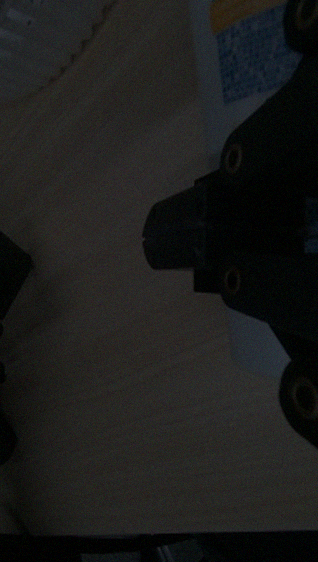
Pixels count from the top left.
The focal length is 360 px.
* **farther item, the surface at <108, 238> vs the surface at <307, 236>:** the surface at <108, 238>
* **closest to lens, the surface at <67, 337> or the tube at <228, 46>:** the tube at <228, 46>
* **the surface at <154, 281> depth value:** 16.2 centimetres
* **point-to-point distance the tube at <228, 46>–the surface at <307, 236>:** 5.5 centimetres
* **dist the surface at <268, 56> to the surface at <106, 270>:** 11.3 centimetres
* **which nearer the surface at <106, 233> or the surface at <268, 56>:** the surface at <268, 56>
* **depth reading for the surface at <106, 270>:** 17.5 centimetres
